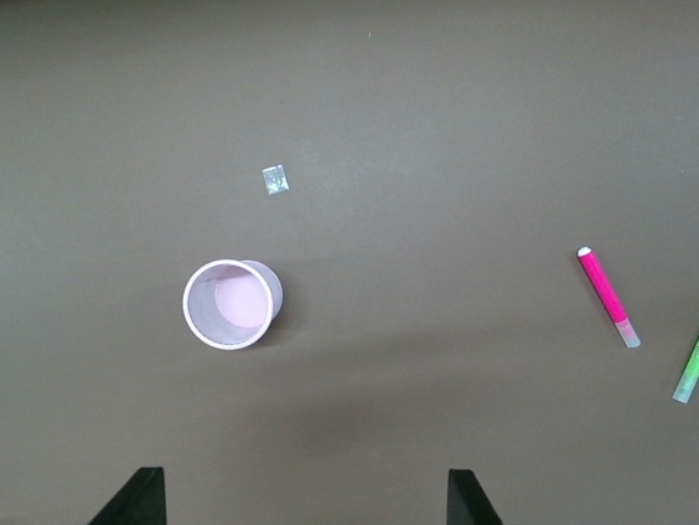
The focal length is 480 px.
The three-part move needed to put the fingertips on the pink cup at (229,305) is 12 centimetres left, 2 centimetres up and 41 centimetres forward.
